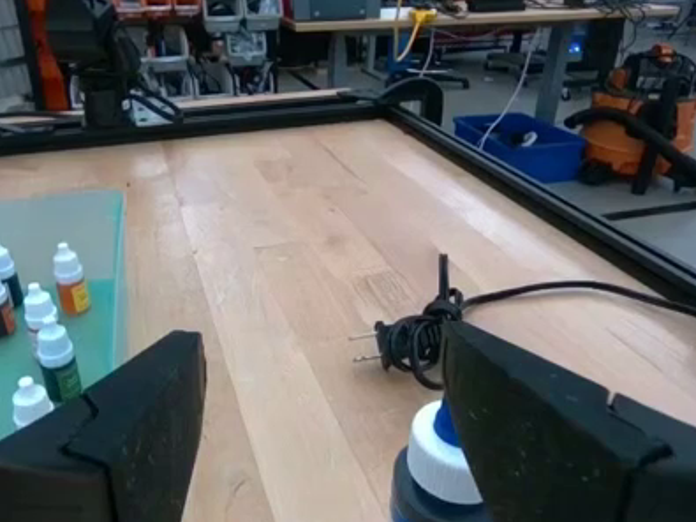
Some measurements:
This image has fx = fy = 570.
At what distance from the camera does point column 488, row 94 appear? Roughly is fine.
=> 362 cm
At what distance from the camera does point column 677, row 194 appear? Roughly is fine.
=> 252 cm
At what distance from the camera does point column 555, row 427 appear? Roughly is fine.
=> 7 cm
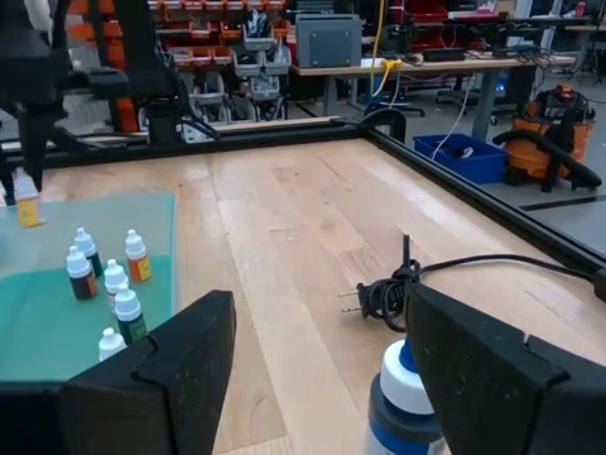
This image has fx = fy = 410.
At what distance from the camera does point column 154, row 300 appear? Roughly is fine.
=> 36 cm
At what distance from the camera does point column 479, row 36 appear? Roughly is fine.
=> 356 cm
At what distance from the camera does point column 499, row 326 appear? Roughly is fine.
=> 8 cm
